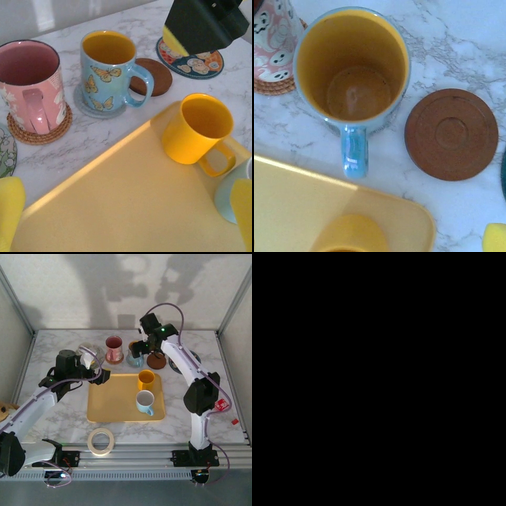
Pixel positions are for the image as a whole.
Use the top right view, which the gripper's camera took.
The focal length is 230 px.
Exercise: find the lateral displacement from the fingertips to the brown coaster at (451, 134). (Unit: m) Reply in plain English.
The lateral shift required before the jaws line up with the brown coaster at (451, 134) is 0.099 m right.
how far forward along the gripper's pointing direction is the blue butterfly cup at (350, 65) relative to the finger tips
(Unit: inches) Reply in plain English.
Looking down the gripper's axis, the fingertips are behind the blue butterfly cup at (350, 65) by 8.1 in.
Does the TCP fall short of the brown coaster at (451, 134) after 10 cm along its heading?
Yep.
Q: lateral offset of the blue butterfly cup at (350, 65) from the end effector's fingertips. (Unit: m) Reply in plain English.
For the fingers to line up with the blue butterfly cup at (350, 65), the hand should shift 0.021 m left.
